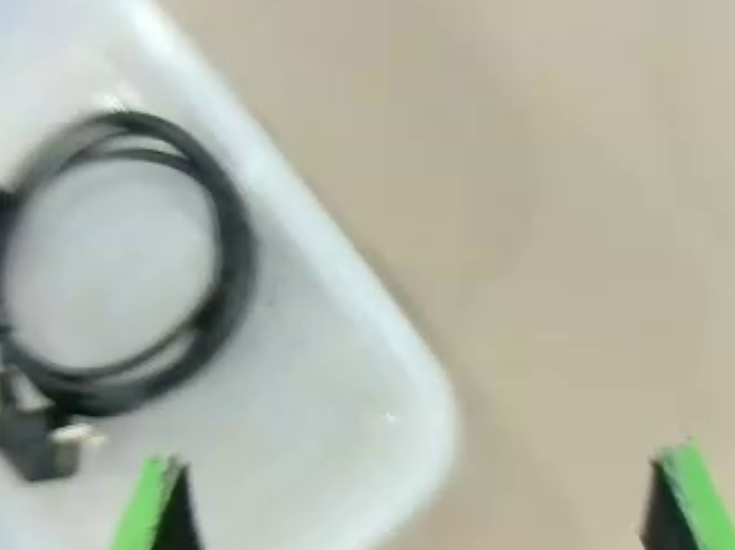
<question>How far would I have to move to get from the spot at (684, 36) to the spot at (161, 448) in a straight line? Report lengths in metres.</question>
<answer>0.349 m</answer>
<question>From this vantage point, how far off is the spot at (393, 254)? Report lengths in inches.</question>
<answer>15.6 in</answer>
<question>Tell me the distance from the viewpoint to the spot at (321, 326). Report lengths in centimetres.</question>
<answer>39.2 cm</answer>
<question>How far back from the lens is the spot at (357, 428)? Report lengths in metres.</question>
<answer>0.382 m</answer>
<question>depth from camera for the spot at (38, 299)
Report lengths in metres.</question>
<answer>0.409 m</answer>
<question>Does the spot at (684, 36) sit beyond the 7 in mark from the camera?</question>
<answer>Yes</answer>
